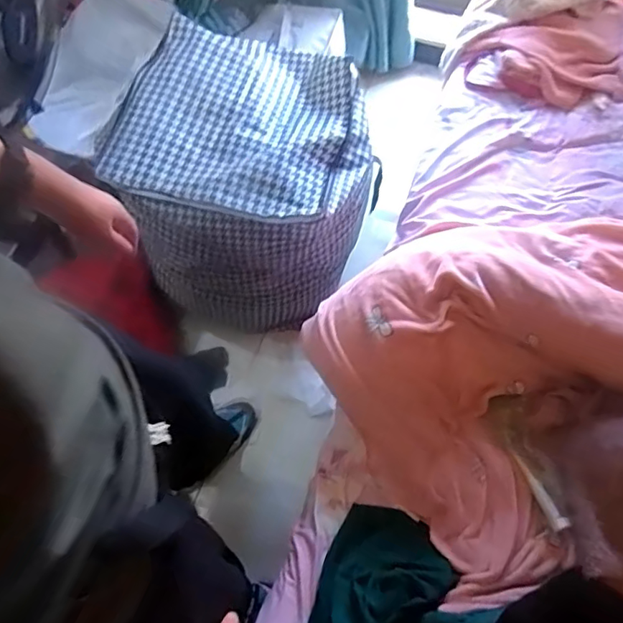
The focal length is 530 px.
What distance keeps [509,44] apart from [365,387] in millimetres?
1030

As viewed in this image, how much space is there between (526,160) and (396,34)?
0.75m

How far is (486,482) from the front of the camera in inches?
36.91

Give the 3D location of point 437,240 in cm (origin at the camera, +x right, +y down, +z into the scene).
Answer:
(25.6, -14.1, 105.4)

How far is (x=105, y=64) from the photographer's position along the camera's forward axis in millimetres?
1460

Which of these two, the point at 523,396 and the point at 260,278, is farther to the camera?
the point at 260,278

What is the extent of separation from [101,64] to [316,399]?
1.06m

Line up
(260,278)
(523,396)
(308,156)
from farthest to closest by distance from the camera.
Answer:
(260,278), (308,156), (523,396)

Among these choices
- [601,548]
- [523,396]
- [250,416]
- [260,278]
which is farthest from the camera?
[250,416]

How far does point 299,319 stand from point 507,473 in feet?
2.44

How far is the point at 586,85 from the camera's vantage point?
1.39 meters

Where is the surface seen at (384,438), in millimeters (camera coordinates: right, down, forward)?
(145, 248, 1025)

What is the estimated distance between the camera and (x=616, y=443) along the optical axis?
88.8cm

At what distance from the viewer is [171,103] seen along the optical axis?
46.91 inches

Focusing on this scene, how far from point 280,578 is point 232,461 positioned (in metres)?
0.46

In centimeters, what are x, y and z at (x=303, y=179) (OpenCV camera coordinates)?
(-1.4, -27.8, 113.4)

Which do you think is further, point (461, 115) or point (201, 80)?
point (461, 115)

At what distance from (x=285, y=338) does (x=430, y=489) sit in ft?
2.33

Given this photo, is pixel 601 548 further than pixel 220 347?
No

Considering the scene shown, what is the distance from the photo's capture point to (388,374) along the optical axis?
3.268ft

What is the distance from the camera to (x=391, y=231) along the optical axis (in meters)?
2.74

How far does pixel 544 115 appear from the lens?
136.9 cm

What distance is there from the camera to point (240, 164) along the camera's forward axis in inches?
44.90
